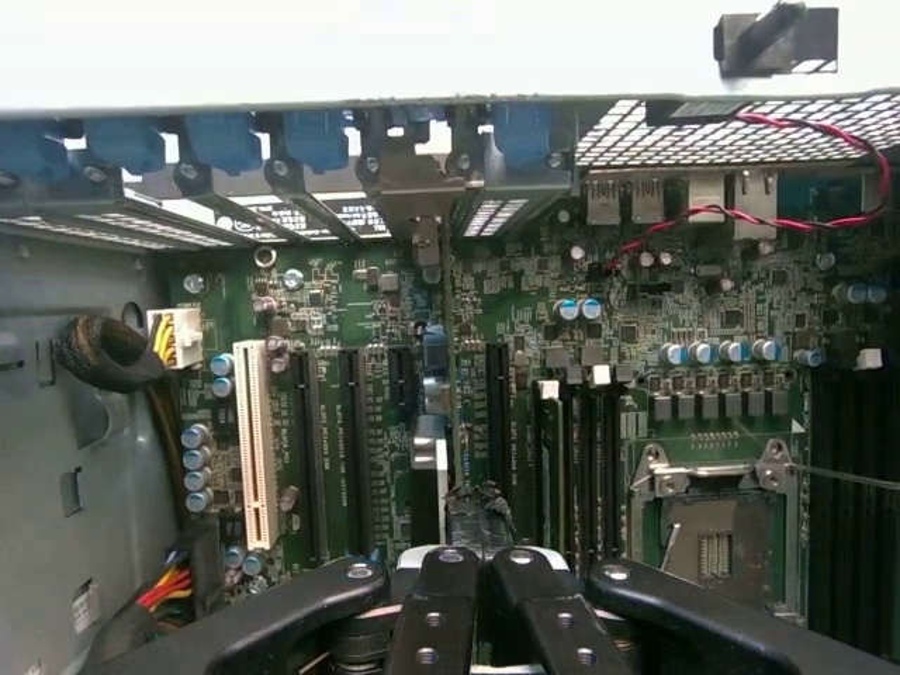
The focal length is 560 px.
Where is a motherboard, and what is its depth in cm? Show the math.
Pixel: (613, 408)
Opposite edges: (180, 380), (809, 405)
Size in the image = √((809 - 180)² + (405 - 380)²) = 629 px
Actual size ≈ 27.4 cm
Distance from the camera = focal length × actual size / size in the image = 560 × 27.4 / 629 = 24.4 cm
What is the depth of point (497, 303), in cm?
23.5
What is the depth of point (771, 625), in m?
0.085
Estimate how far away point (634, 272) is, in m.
0.234
